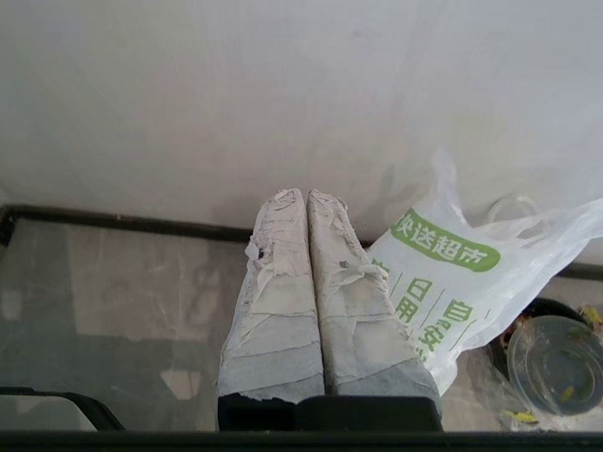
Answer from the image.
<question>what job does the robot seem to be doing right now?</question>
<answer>it's hard to be sure, but it may be dealing with the plastic bag or the rubbish beside it, since the gripper isn't clearly holding anything.</answer>
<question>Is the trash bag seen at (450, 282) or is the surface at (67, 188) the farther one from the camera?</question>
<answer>The surface at (67, 188).</answer>
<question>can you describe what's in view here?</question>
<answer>two gripper fingers wrapped in worn whitish tape point toward a plain pale wall, with a shiny grey floor below. to the right there's a white plastic bag with green chinese writing, and near it a clear round plastic container. a dark strip runs along the bottom of the wall.</answer>
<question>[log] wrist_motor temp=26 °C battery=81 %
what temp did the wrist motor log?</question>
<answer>26 °C</answer>
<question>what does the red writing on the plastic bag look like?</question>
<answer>the writing on the bag isn't red, it's green and white chinese characters.</answer>
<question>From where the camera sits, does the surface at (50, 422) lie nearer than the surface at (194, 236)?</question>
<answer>Yes.</answer>
